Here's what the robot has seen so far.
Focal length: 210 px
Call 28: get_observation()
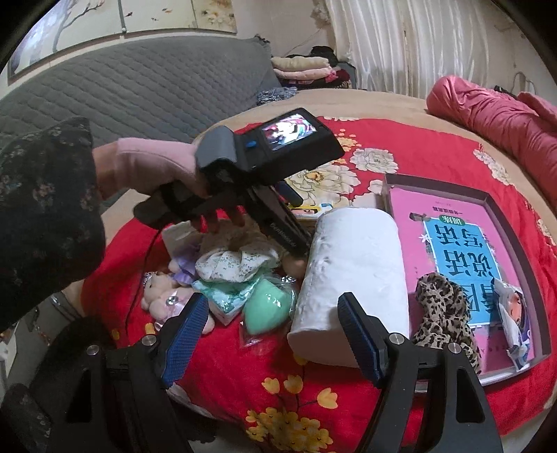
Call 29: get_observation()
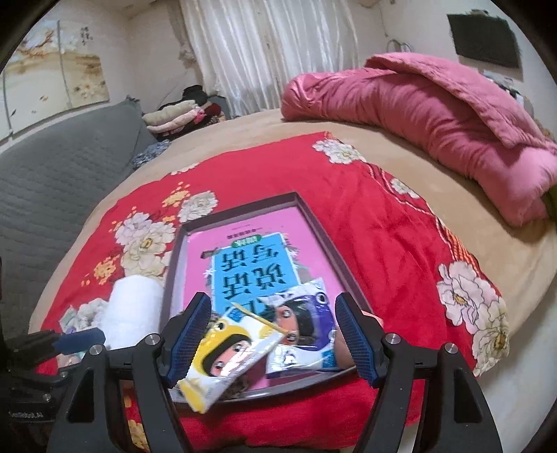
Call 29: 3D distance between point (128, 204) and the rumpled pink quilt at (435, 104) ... 1001 millimeters
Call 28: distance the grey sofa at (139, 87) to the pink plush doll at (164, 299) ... 784 millimeters
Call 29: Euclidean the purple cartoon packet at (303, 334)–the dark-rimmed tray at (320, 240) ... 154 millimeters
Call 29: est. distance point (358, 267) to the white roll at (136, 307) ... 273 millimeters
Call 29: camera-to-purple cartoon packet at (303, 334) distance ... 185 millimeters
